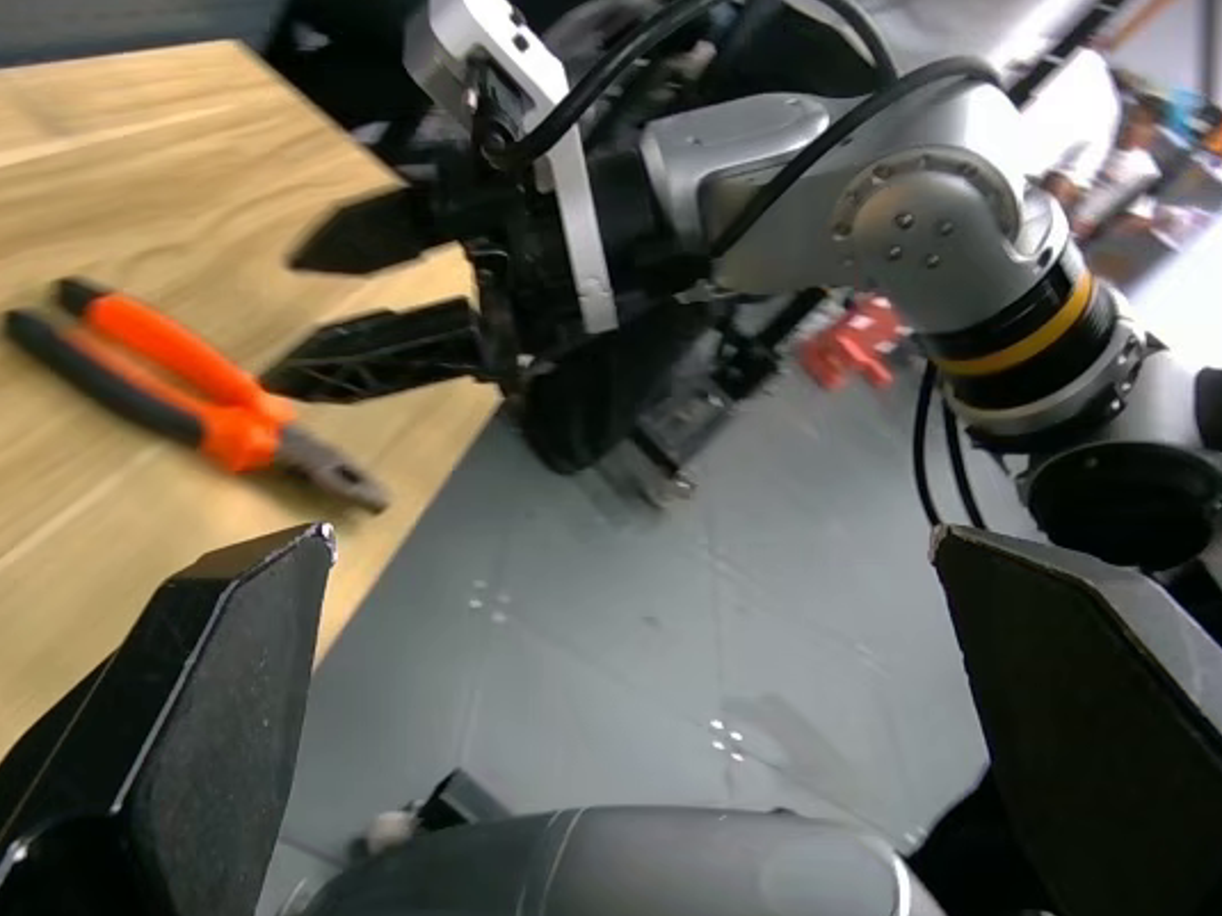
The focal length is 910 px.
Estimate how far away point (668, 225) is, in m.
0.28
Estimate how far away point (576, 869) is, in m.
0.39
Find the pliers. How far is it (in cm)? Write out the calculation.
Location: (238, 426)
Edges: (73, 326), (386, 500)
Apparent size = √((386 - 73)² + (500 - 326)²) = 358 px
True size ≈ 13.6 cm
Depth = focal length × true size / apparent size = 910 × 13.6 / 358 = 34.6 cm
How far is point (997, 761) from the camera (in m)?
0.09
